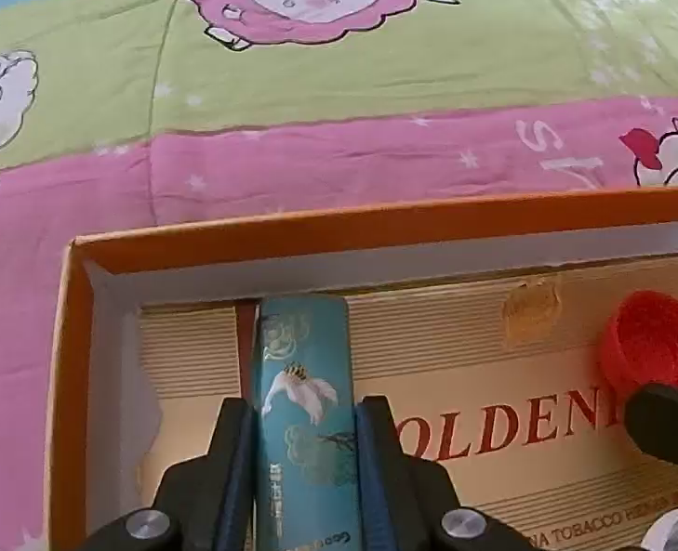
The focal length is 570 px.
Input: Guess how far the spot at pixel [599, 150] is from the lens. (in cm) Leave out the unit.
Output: 18
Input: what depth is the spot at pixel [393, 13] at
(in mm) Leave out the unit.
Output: 225
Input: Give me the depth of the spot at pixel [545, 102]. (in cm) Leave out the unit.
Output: 20
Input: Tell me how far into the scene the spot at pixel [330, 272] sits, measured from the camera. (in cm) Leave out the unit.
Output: 14
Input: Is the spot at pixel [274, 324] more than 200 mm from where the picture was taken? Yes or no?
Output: no
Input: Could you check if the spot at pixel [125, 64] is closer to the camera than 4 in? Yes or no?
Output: no
